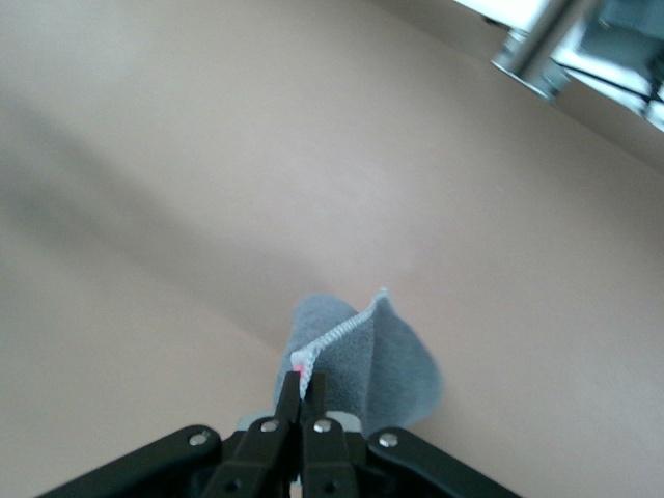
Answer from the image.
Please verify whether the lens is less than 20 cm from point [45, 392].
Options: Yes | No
No

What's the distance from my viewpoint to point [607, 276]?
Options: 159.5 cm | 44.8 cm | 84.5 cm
44.8 cm

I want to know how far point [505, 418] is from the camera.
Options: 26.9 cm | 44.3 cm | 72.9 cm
44.3 cm

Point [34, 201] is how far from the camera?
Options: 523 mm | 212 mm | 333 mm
523 mm

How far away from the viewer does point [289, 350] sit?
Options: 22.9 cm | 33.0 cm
22.9 cm

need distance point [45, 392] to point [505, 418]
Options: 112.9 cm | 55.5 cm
55.5 cm

